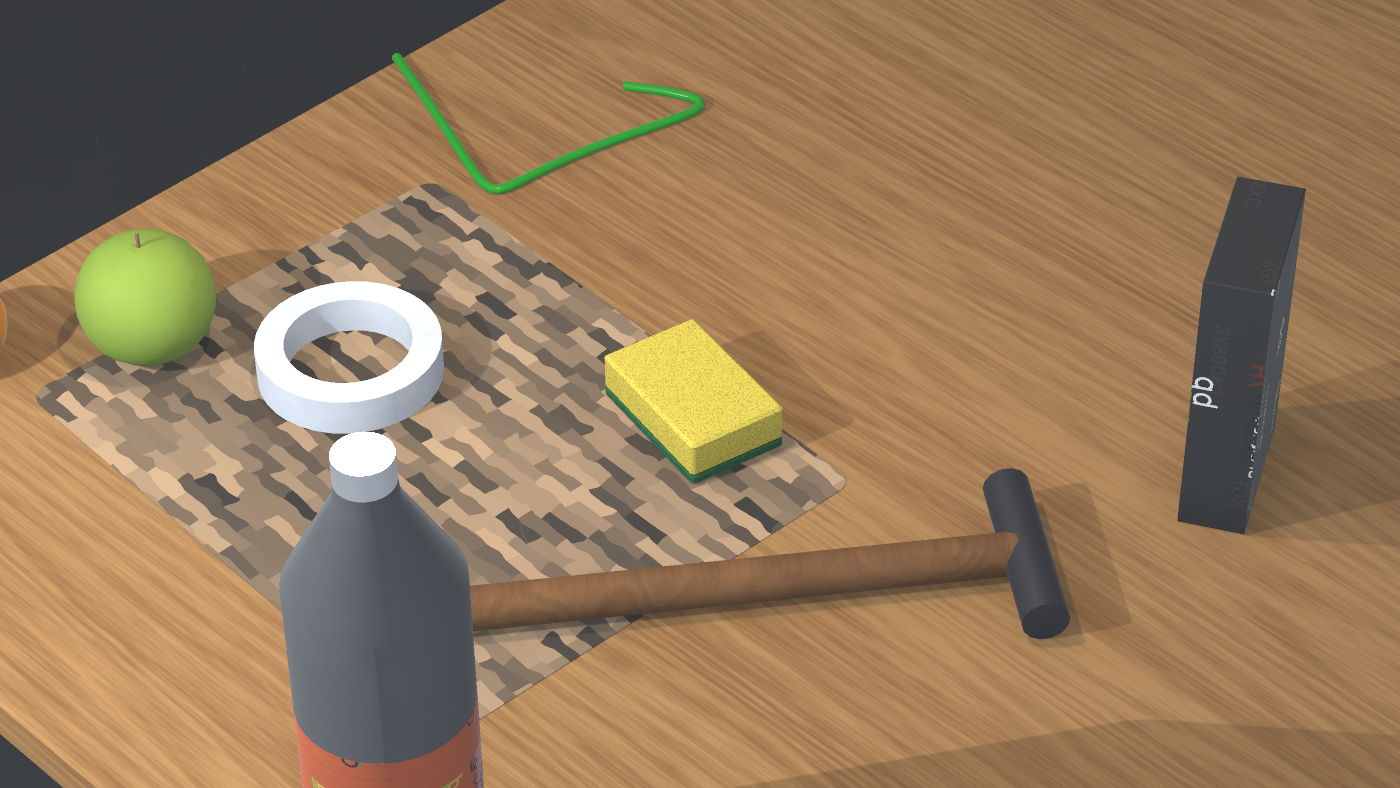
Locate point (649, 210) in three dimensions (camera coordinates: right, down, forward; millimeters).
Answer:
(-32, -115, 2253)

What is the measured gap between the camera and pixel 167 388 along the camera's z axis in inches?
83.79

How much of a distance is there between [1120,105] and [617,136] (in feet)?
1.072

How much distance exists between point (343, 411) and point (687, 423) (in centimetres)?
20.1

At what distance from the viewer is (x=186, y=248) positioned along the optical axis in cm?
211.9

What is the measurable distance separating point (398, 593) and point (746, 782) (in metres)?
0.320

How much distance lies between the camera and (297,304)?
2.148 metres

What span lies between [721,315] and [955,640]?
305mm

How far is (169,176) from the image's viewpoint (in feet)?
11.065

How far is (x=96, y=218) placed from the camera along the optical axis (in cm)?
332.6

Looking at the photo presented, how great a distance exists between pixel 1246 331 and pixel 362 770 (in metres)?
0.552

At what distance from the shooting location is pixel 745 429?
2.058m

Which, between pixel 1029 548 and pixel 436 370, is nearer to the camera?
pixel 1029 548

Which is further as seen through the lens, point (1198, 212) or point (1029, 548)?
point (1198, 212)

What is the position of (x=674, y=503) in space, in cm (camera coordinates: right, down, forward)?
(-1.4, 6.2, 205.0)

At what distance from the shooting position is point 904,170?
7.486 feet

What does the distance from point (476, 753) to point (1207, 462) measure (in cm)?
49.0

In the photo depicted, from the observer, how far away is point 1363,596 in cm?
198.9

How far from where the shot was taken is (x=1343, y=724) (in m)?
1.916

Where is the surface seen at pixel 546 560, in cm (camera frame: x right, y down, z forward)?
(-8.6, 9.3, 201.5)
